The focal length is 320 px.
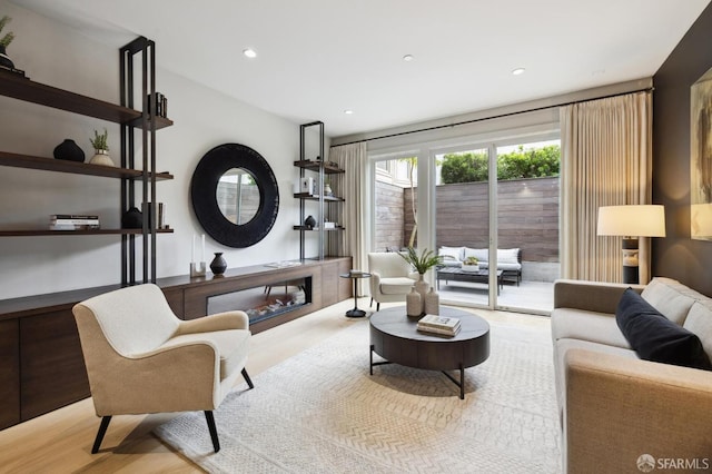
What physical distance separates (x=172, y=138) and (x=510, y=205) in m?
4.09

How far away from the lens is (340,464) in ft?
5.03

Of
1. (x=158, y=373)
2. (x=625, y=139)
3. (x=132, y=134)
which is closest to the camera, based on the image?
(x=158, y=373)

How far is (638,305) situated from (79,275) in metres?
3.99

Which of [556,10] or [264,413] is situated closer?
[264,413]

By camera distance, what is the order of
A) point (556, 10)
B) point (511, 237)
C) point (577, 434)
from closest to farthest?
1. point (577, 434)
2. point (556, 10)
3. point (511, 237)

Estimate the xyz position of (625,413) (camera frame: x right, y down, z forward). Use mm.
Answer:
(902, 589, 1074)

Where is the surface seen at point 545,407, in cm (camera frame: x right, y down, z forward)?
(118, 107, 201)

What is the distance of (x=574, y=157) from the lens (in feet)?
12.0

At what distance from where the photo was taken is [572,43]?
2742 millimetres

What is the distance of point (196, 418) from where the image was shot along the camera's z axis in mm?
1908

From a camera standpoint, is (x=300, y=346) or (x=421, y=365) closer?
(x=421, y=365)

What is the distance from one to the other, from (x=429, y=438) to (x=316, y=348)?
1501 mm

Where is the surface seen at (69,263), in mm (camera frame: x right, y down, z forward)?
(-2242, 205, 2516)

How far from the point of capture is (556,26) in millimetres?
2502

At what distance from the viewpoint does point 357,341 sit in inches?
125

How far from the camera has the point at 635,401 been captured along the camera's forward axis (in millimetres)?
1064

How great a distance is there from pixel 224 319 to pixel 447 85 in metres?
3.23

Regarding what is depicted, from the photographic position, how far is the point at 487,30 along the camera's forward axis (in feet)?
8.39

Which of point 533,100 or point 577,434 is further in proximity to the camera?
point 533,100

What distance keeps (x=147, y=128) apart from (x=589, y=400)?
331 centimetres

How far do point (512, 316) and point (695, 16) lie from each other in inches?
125

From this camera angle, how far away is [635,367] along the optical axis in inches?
44.3
